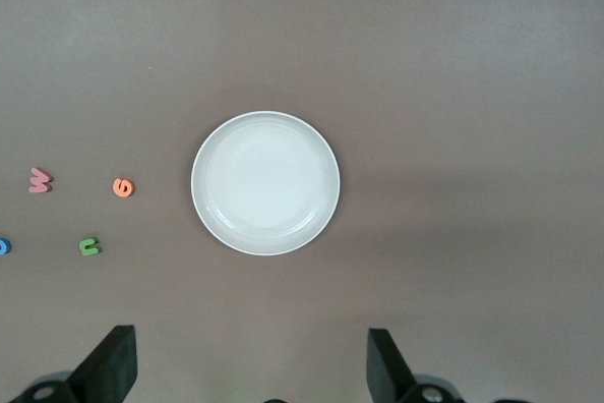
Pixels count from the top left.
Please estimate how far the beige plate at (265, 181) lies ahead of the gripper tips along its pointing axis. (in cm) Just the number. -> 38.8
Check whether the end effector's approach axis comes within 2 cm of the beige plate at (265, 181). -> Nope.
